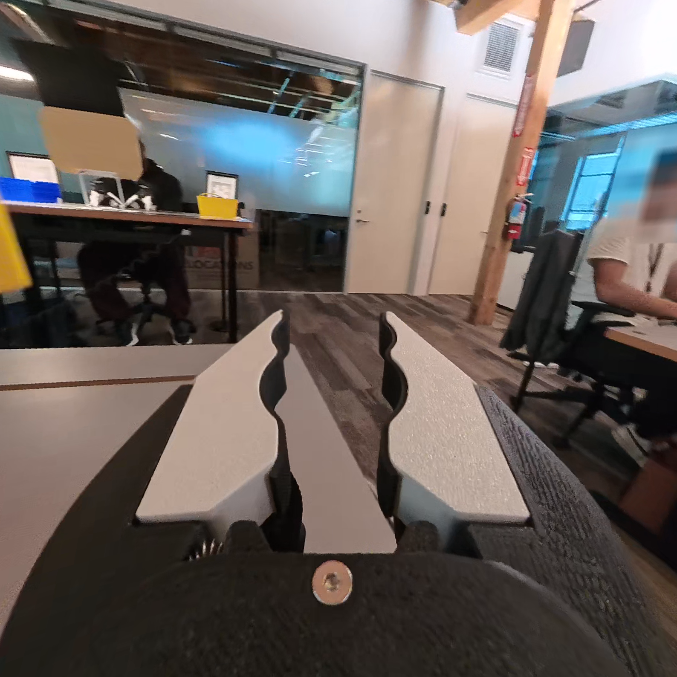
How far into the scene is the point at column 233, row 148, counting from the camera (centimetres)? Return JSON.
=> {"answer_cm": 356}
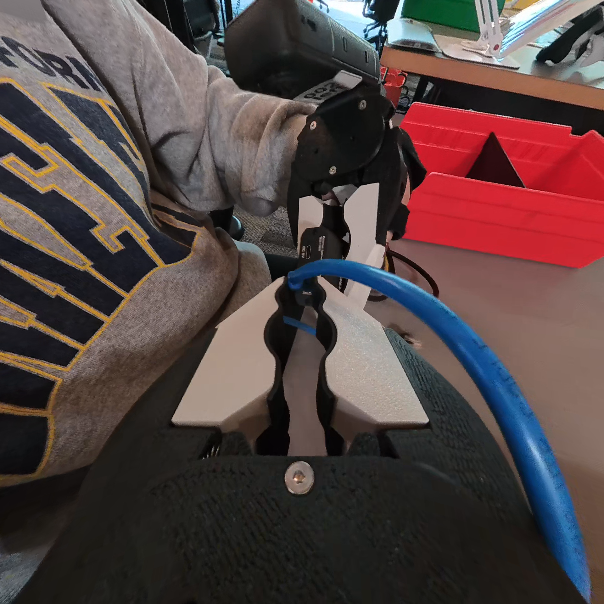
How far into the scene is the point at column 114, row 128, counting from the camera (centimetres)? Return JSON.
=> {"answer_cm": 20}
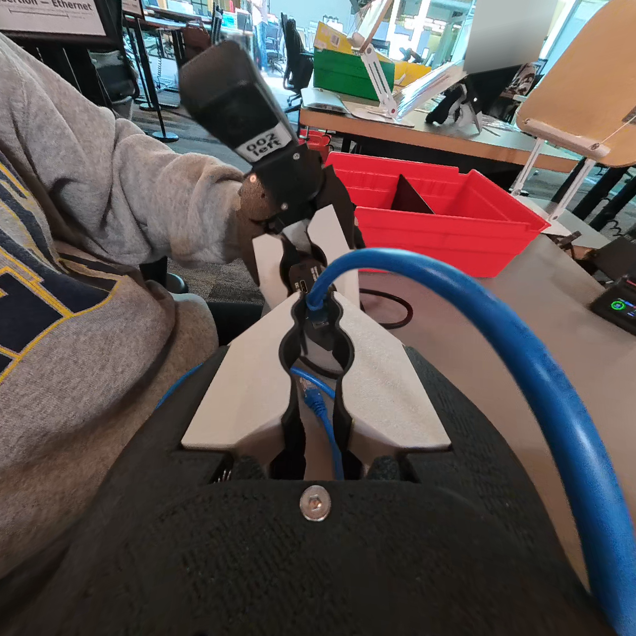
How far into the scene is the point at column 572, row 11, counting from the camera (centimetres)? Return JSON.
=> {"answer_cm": 425}
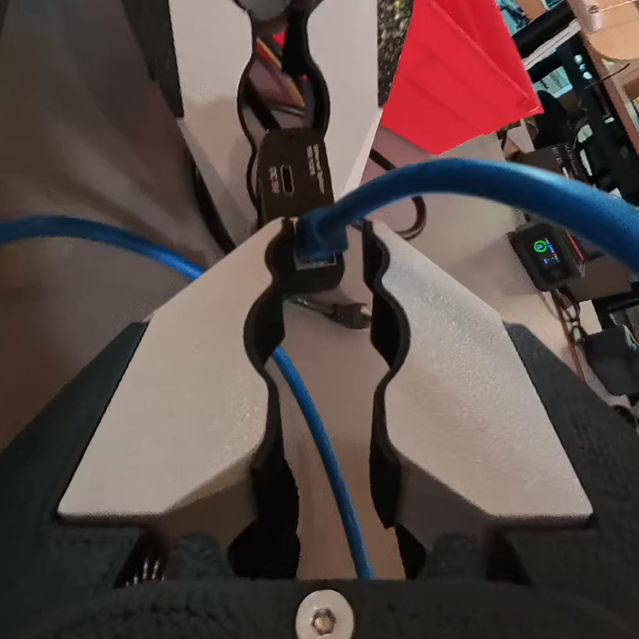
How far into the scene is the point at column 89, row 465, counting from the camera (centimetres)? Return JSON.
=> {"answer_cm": 7}
